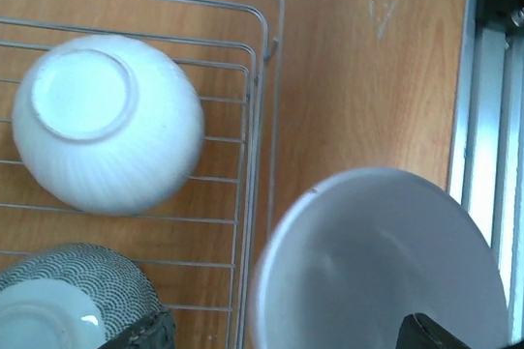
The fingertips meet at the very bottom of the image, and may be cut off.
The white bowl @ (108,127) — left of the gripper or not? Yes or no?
yes
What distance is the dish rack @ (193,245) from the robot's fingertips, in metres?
0.200 m
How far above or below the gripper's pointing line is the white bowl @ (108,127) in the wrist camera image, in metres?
up: 0.018 m
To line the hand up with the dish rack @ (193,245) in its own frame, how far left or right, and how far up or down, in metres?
left: 0.071 m; down: 0.083 m
